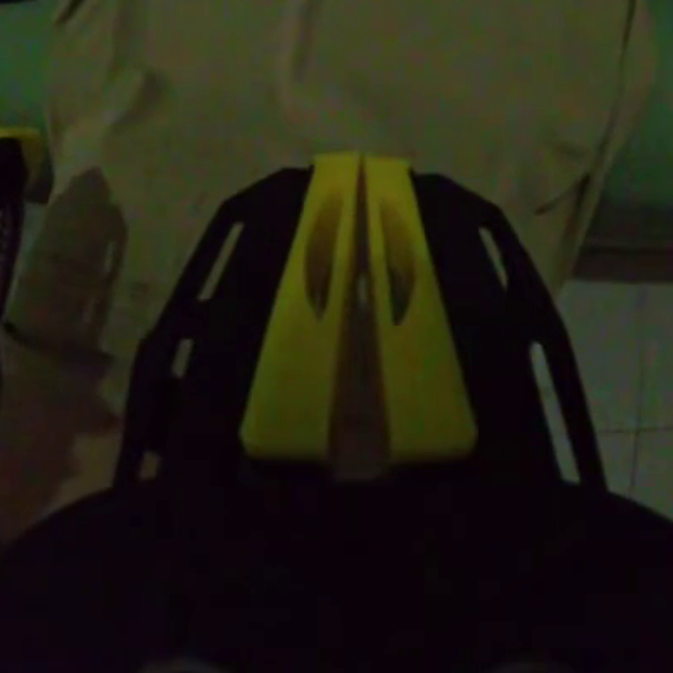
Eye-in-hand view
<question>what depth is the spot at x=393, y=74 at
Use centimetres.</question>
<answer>~33.4 cm</answer>
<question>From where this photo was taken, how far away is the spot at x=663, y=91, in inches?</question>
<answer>~11.9 in</answer>
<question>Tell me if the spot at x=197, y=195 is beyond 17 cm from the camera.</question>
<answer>Yes</answer>
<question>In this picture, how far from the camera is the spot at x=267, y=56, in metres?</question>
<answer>~0.350 m</answer>
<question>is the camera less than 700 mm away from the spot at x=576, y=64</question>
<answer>Yes</answer>
